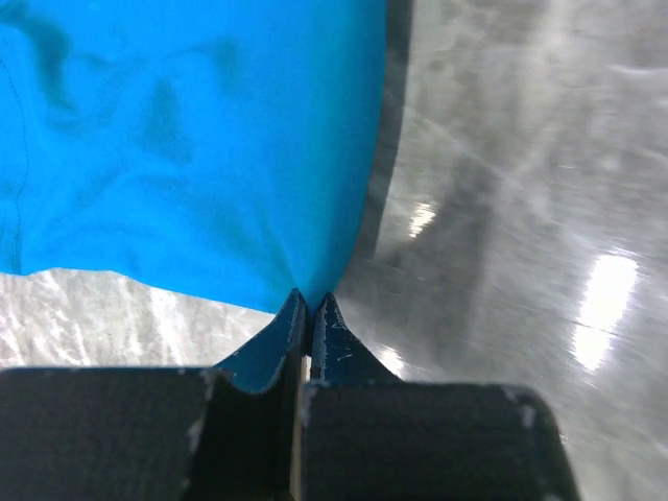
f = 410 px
- depth difference (the surface at (359, 332) farther than the surface at (515, 157)): 0.032 metres
- the surface at (263, 46) depth value: 0.150 metres
- the surface at (191, 214) distance from viewpoint: 0.175 metres
- the surface at (467, 218) to the surface at (359, 332) dist: 0.060 metres
- the surface at (467, 218) z distance from camera: 0.138 metres
- estimated depth of the surface at (663, 344): 0.122 metres
- 3D distance between the surface at (663, 344) and the surface at (191, 214): 0.175 metres
